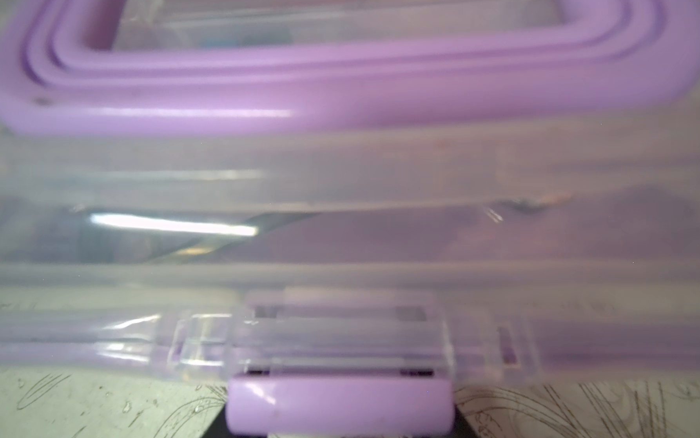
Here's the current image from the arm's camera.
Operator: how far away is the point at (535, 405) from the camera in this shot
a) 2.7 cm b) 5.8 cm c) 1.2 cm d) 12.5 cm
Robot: d) 12.5 cm
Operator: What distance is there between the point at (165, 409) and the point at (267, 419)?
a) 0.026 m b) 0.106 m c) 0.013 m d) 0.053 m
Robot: b) 0.106 m
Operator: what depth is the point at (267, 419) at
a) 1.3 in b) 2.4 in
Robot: b) 2.4 in
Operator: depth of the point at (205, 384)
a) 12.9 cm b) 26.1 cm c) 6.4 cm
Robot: a) 12.9 cm
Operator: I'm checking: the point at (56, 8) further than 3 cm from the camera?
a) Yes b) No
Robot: a) Yes
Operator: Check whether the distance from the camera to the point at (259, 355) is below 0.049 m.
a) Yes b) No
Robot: b) No
